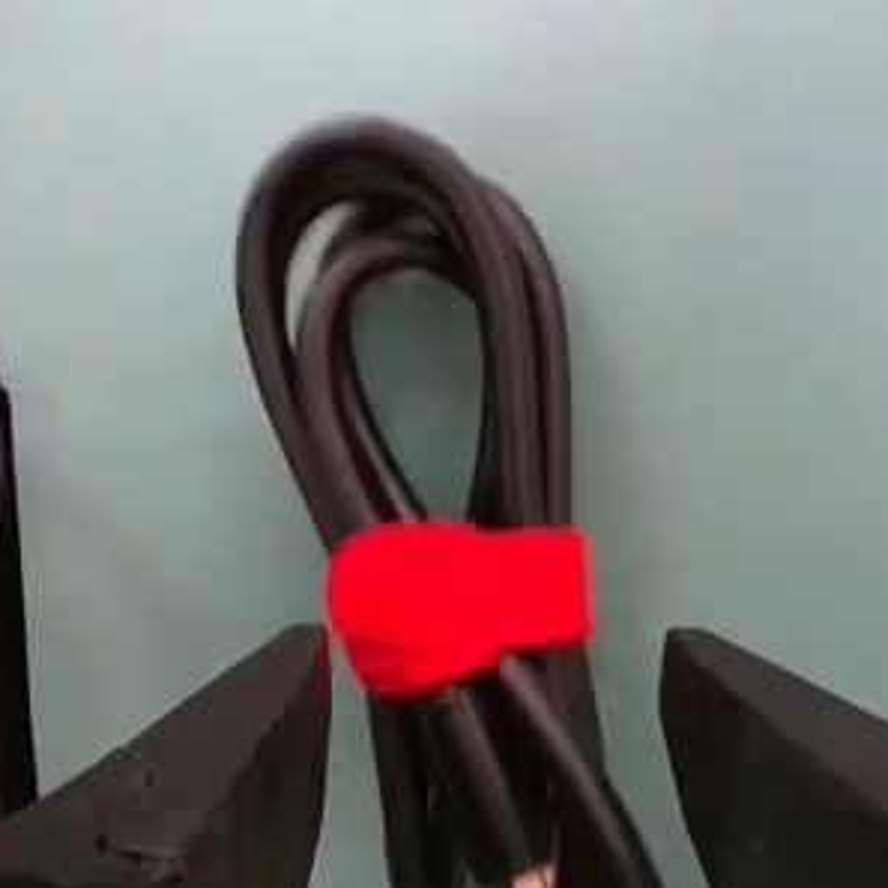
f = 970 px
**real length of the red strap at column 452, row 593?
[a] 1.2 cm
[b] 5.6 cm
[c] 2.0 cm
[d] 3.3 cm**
[d] 3.3 cm

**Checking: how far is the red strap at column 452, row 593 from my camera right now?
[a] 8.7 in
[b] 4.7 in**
[b] 4.7 in

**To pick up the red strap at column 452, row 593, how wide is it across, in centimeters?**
1.9 cm

